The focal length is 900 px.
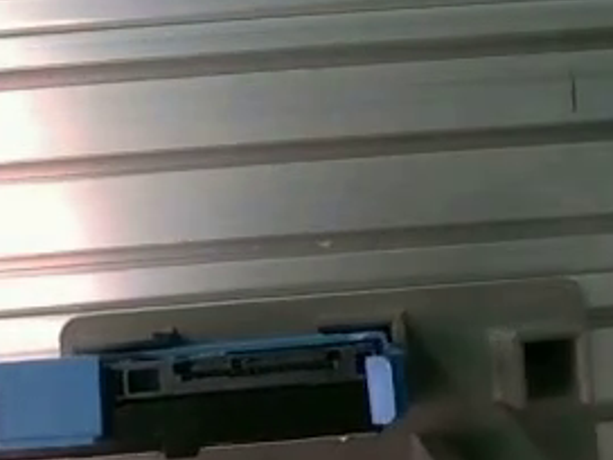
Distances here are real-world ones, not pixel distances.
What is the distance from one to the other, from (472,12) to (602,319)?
143 mm

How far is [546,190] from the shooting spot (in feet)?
1.24

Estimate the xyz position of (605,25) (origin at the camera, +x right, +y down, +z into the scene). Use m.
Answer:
(0.130, -0.088, 0.384)

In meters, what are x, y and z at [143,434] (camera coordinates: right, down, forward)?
(-0.040, 0.051, 0.222)

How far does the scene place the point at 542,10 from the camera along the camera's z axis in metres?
0.39

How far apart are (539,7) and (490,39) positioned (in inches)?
1.02

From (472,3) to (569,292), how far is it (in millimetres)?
131

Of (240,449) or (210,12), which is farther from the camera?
(210,12)

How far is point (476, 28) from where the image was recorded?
1.270 ft

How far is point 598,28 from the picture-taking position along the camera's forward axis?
0.38m

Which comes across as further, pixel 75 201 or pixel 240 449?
pixel 75 201

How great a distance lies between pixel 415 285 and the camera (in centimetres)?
37.7

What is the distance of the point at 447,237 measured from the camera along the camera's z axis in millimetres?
379

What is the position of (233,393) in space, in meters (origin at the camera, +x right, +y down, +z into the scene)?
(-0.018, 0.041, 0.222)

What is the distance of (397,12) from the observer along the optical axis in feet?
1.28

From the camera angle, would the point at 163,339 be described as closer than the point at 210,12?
Yes

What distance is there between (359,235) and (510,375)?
0.09m

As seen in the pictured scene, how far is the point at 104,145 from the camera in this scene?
39.1 centimetres

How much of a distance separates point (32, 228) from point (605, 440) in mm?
259

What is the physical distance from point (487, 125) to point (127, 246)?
0.532 ft

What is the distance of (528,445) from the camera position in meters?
0.36
